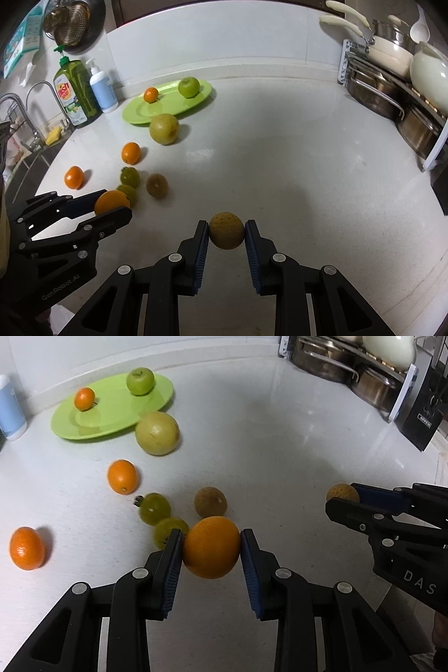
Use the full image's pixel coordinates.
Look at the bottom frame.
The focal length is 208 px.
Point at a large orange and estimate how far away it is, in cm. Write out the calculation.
Position in the image: (212, 547)
Opposite edges: (184, 544), (239, 550)
Size in pixels = sqrt((239 - 184)**2 + (550 - 544)**2) = 55 px
True size ~ 2.9 cm
Distance from the camera = focal length * true size / size in pixels = 208 * 2.9 / 55 = 11.0 cm
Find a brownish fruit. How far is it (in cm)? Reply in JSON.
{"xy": [341, 491], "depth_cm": 13.9}
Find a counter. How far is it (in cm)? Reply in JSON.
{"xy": [282, 441], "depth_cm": 26.7}
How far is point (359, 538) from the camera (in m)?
0.174
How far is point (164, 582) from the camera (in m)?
0.074
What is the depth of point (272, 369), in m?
0.474
